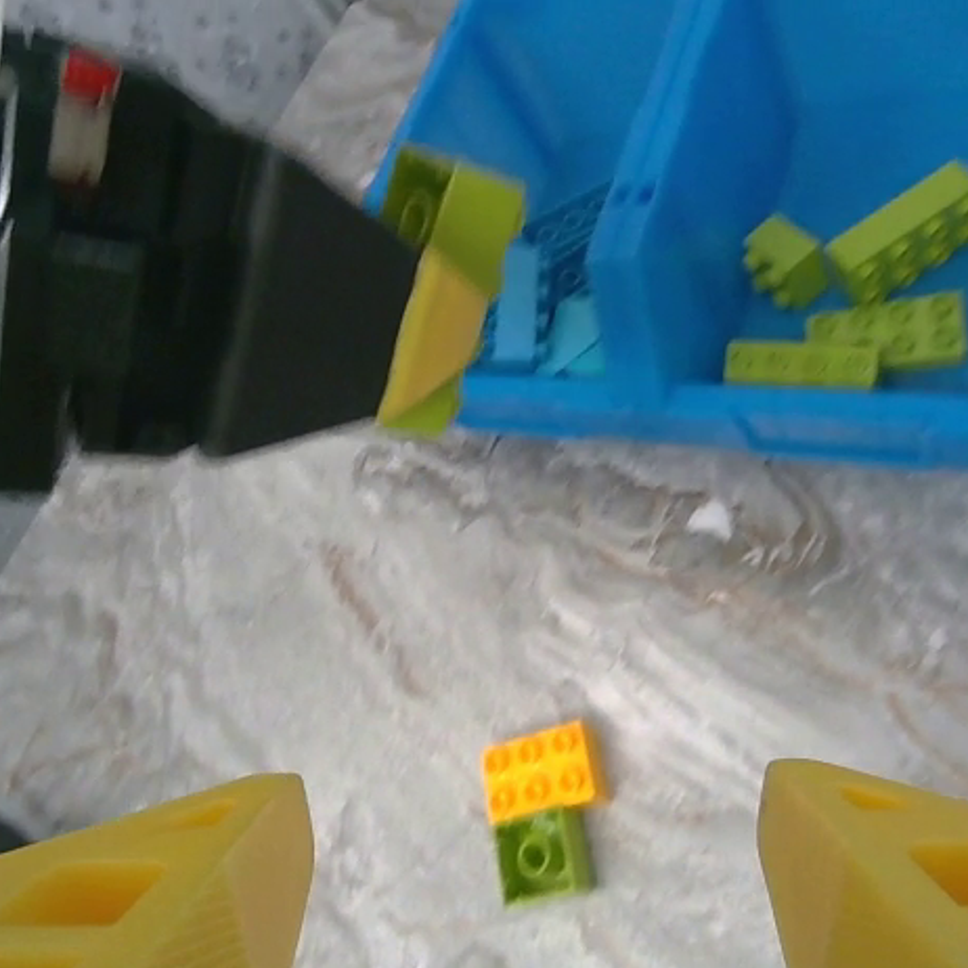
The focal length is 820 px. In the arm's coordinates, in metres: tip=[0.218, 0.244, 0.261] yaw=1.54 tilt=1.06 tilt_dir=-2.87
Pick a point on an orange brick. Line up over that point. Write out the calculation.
Orange brick: pixel (543, 772)
Where the gripper would land: (864, 919)
Gap right in the image ≈ -0.111 m
Gap up in the image ≈ 0.058 m
Image right, in the arm's axes = (cos(yaw), sin(yaw)) = (cos(1.54), sin(1.54)) = (0.031, 1.000)
Image up, in the arm's axes = (-sin(yaw), cos(yaw)) = (-1.000, 0.031)
Move = gap right × image right + gap up × image up = -0.111 × (0.031, 1.000) + 0.058 × (-1.000, 0.031) = (-0.061, -0.109) m
Target = tip + move = (0.218, 0.244) + (-0.061, -0.109) = (0.157, 0.135) m
Length of the move = √((-0.061)² + (-0.109)²) = 0.125 m
Already lined up (within 0.02 m)? 0.125 ≥ 0.02, so no
